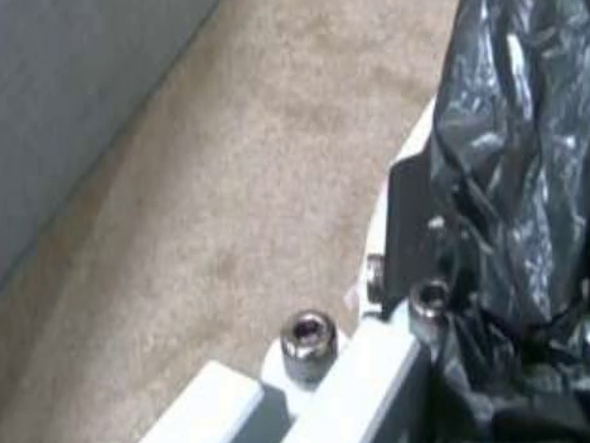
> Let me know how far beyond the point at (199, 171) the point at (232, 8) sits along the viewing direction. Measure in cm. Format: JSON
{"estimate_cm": 9.7}
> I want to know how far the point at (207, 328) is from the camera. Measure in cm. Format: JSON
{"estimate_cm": 56.5}
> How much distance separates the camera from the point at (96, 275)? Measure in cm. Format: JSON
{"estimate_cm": 62.5}
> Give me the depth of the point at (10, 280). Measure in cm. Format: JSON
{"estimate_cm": 65.2}
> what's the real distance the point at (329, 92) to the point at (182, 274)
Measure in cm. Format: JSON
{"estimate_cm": 19.7}
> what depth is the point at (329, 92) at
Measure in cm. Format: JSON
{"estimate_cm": 64.2}
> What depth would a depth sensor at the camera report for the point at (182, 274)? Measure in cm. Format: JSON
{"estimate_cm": 59.7}
